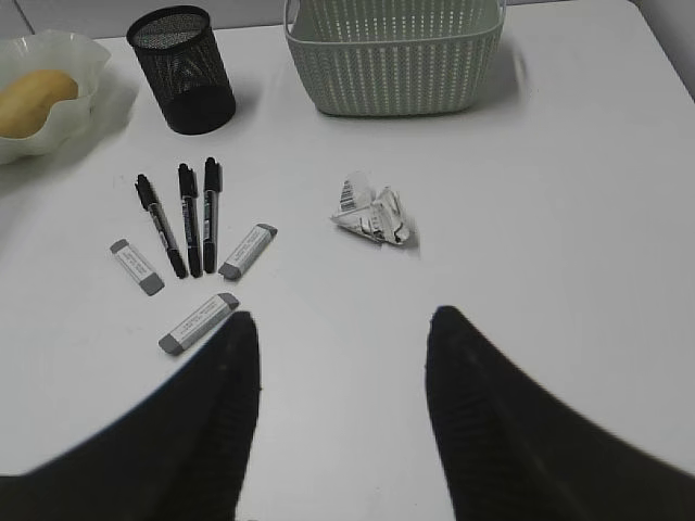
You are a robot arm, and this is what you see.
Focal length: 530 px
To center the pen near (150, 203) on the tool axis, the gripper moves 166 millimetres to the left and 94 millimetres down.
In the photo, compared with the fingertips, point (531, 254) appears higher.
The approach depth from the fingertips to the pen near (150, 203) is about 352 millimetres.
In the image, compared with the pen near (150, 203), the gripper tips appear lower.
